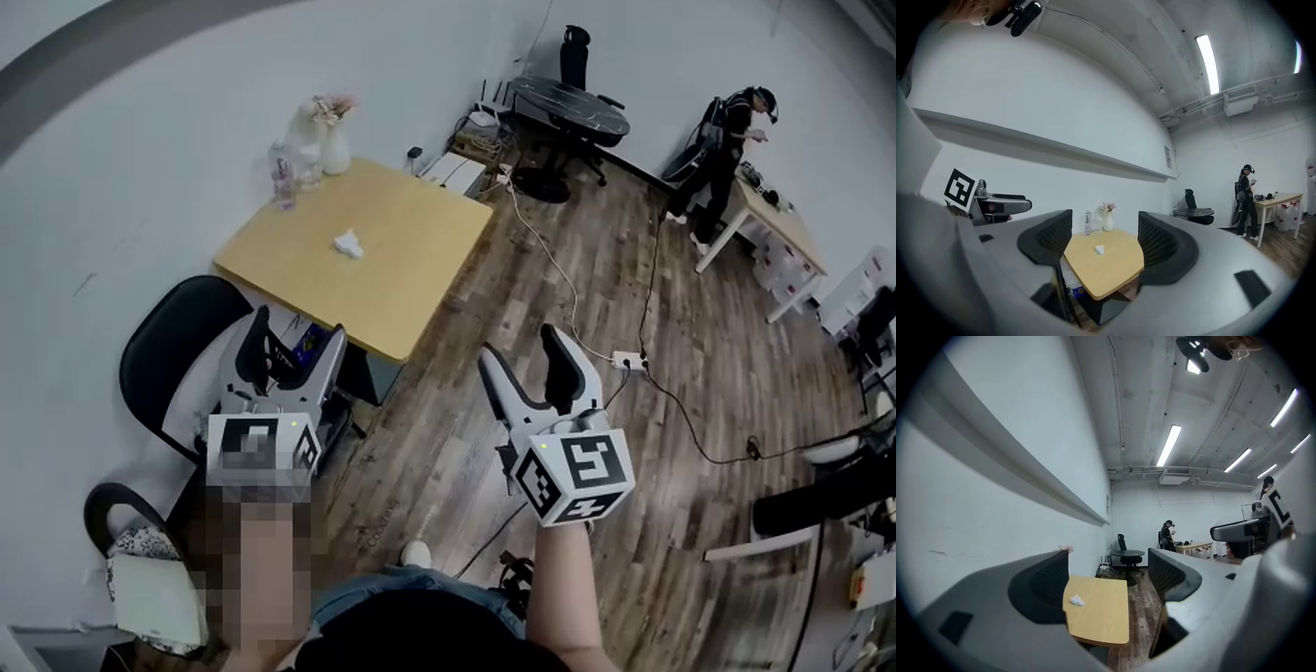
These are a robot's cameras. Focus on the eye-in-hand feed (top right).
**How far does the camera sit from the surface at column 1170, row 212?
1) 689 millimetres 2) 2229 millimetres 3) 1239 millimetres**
2

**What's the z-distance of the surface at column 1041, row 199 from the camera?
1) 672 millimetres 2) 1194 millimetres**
1

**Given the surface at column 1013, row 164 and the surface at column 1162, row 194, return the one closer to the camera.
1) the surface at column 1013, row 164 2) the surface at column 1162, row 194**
1

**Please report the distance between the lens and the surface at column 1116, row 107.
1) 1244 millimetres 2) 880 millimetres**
1

